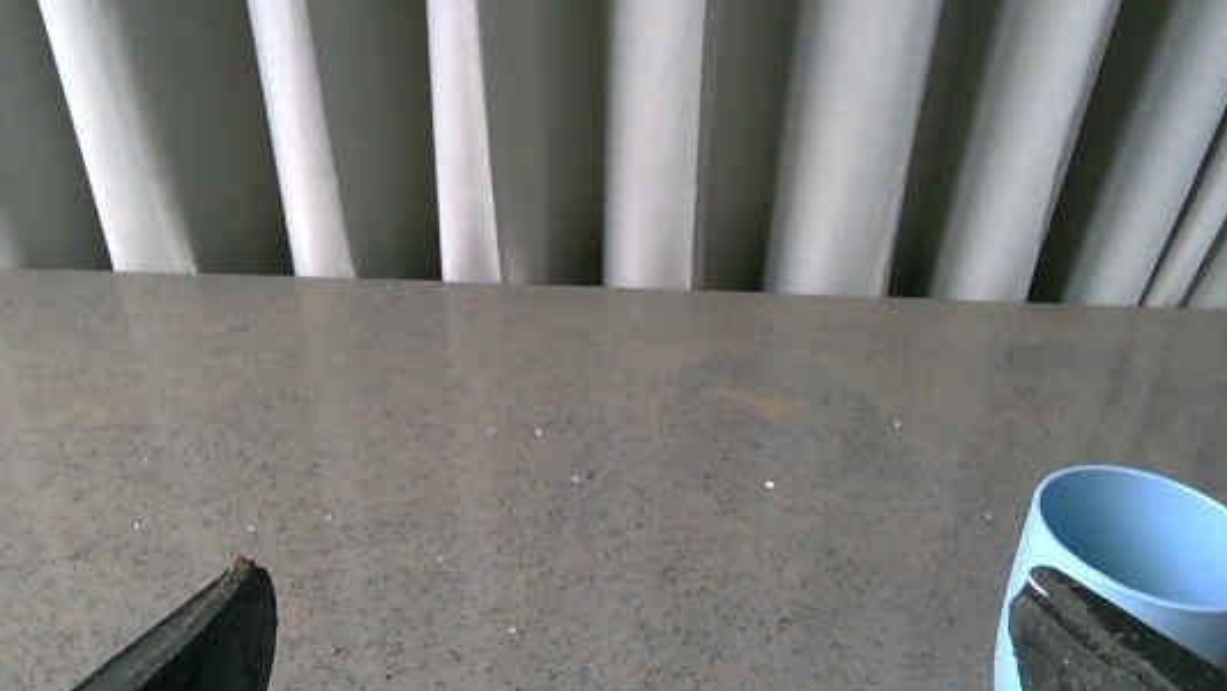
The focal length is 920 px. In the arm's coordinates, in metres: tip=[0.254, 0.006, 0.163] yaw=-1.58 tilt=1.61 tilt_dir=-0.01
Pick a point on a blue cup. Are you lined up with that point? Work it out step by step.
Blue cup: pixel (1142, 537)
Where the gripper would land if it went straight down: below the picture
Error right in the picture ≈ 0.230 m
Error up in the picture ≈ 0.214 m
Picture right, in the arm's axes = (cos(yaw), sin(yaw)) = (cos(-1.58), sin(-1.58)) = (-0.009, -1.000)
Picture up, in the arm's axes = (-sin(yaw), cos(yaw)) = (1.000, -0.009)
Move = error right × picture right + error up × picture up = 0.230 × (-0.009, -1.000) + 0.214 × (1.000, -0.009) = (0.212, -0.232) m
New position = tip + move = (0.254, 0.006) + (0.212, -0.232) = (0.466, -0.226) m
Length of the move = √(0.212² + (-0.232)²) = 0.314 m
Lined up (within 0.02 m)? 0.314 ≥ 0.02, so no
